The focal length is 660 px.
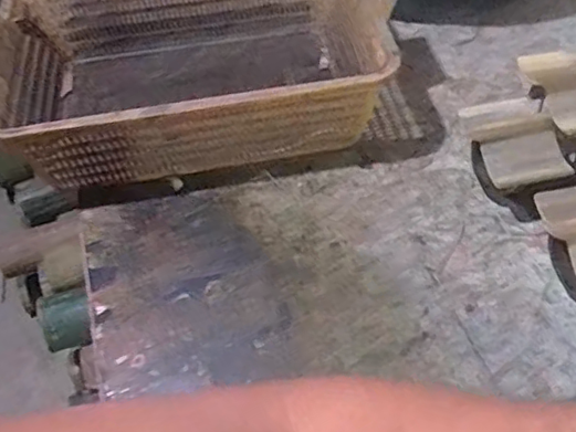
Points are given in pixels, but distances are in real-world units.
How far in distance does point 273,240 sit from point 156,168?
0.481 ft

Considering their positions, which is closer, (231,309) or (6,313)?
(231,309)

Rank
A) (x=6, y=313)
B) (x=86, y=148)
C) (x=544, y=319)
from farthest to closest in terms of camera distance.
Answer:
1. (x=6, y=313)
2. (x=86, y=148)
3. (x=544, y=319)

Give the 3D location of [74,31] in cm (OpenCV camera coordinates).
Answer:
(-24.6, -21.3, 77.8)

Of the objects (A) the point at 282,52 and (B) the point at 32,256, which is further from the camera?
(B) the point at 32,256

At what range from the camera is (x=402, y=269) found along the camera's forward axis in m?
0.585

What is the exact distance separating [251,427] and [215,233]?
0.325 m

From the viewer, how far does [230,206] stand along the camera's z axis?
64.4cm

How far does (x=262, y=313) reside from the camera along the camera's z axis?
1.849 ft

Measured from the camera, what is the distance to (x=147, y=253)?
24.24 inches

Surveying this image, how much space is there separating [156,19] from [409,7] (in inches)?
12.61

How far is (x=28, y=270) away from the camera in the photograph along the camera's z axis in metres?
1.023

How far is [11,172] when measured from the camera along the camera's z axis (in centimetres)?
126.1

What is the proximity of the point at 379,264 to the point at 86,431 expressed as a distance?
35.4 centimetres

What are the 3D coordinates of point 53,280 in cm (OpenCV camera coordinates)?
(-34.2, 9.3, 99.9)

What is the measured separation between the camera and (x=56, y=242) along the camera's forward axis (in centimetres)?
100.3

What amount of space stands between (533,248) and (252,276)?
0.820 feet

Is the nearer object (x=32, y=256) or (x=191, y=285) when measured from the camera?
(x=191, y=285)

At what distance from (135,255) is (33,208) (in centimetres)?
55.9

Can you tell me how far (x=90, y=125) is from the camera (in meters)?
0.580

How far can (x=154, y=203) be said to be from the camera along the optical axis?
65.5 cm

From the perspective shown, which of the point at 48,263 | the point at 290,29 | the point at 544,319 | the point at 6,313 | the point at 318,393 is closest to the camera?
the point at 318,393

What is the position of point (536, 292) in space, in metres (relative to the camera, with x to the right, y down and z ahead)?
(0.215, 0.066, 0.564)
